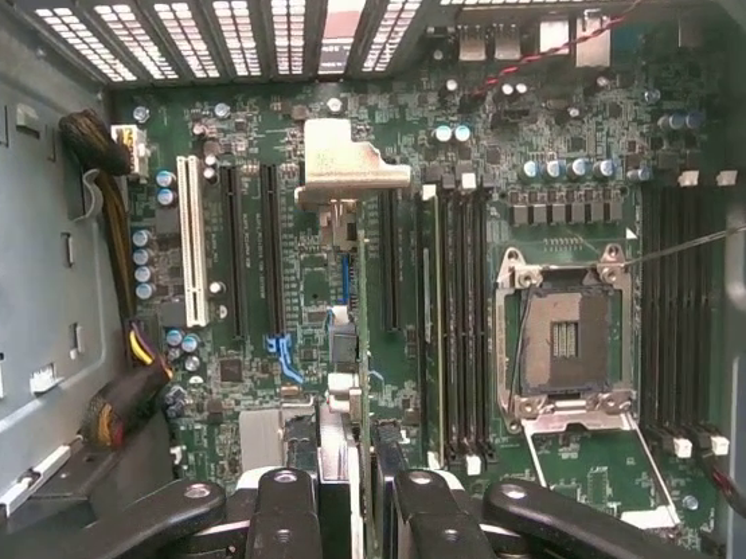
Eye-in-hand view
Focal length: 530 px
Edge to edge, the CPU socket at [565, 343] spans 3 inches.
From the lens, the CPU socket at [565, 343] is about 11 inches away.
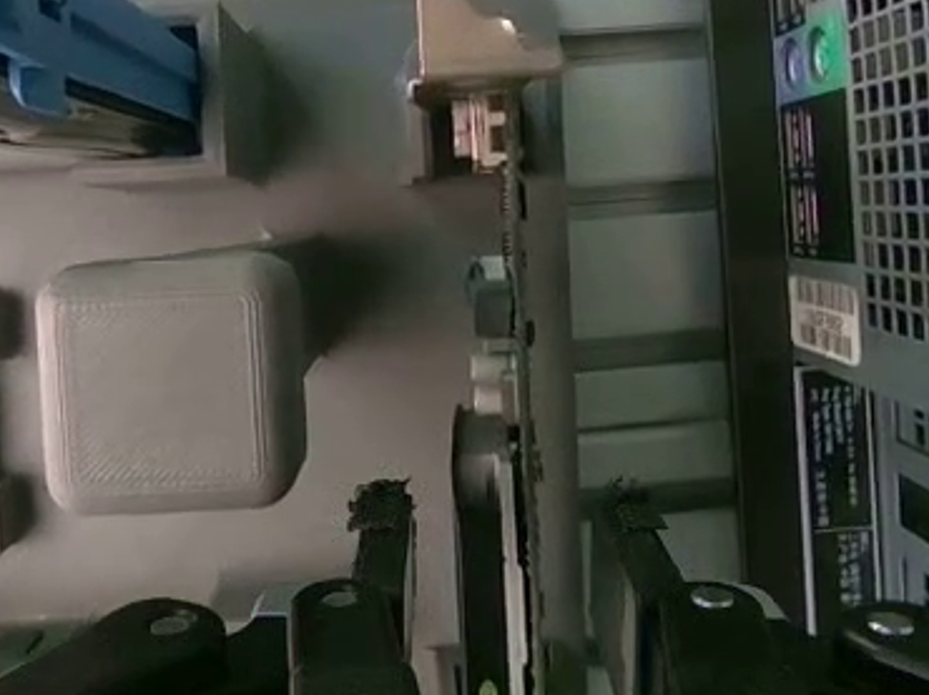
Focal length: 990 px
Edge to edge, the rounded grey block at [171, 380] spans 1 inch.
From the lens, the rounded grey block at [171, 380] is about 4 inches away.
